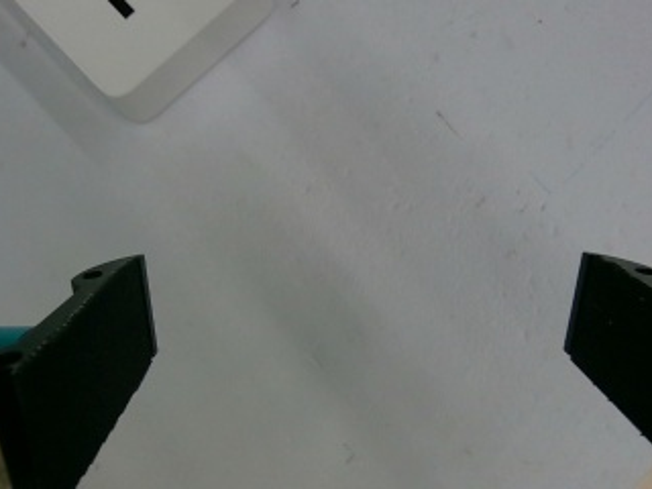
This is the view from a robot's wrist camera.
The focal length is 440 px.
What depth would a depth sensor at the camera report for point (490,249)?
20.4 centimetres or so.
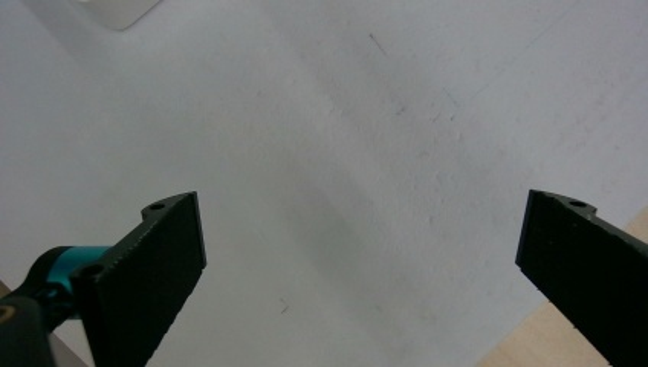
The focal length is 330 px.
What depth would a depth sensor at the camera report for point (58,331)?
17.8 centimetres or so.
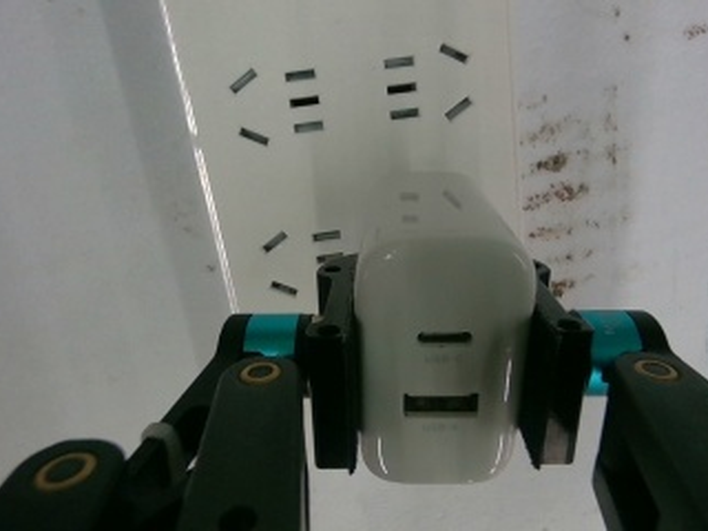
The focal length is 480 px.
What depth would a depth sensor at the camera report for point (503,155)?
12.9 centimetres or so.
